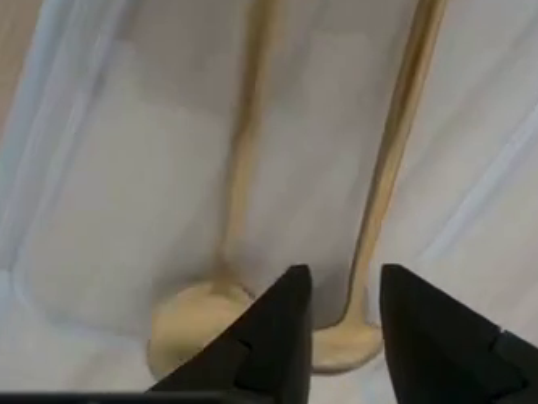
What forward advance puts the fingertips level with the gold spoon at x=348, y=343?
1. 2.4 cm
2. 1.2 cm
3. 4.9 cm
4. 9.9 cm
3. 4.9 cm
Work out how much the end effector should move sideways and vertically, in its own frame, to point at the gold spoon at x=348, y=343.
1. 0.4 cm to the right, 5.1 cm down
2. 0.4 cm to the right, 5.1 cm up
1. 0.4 cm to the right, 5.1 cm down
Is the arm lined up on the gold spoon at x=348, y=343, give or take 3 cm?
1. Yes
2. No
2. No
